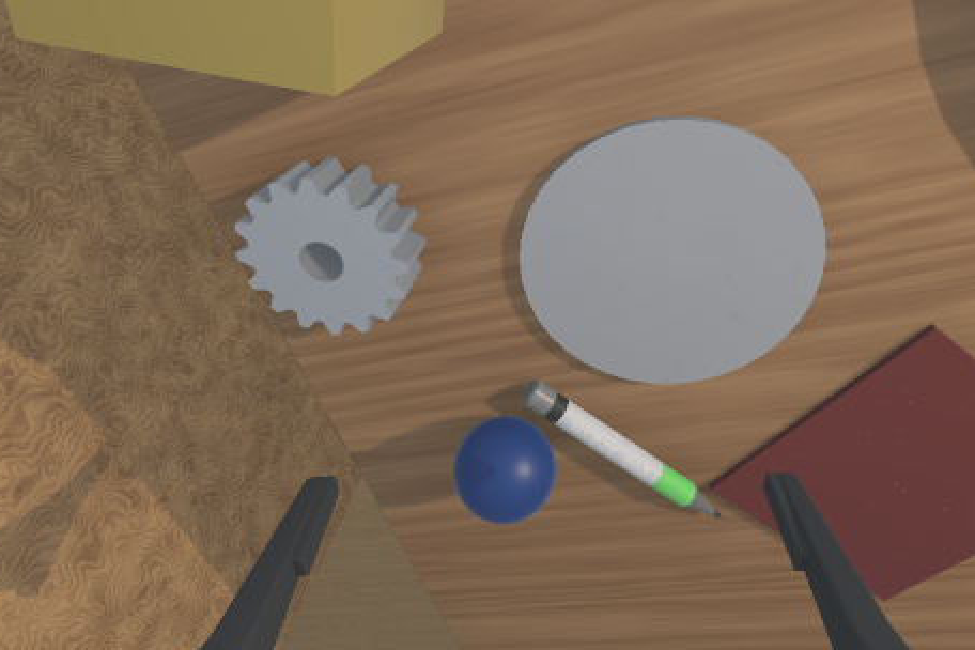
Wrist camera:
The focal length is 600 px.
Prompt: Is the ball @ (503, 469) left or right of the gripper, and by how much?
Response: Just about 0.017 meters left.

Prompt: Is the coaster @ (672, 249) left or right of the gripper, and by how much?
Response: Just about 0.040 meters right.

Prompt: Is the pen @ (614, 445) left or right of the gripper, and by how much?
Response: Just about 0.026 meters right.

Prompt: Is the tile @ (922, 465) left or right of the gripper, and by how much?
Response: Just about 0.145 meters right.

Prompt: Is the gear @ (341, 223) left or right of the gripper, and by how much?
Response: Just about 0.065 meters left.

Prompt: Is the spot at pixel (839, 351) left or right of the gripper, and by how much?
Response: Just about 0.104 meters right.

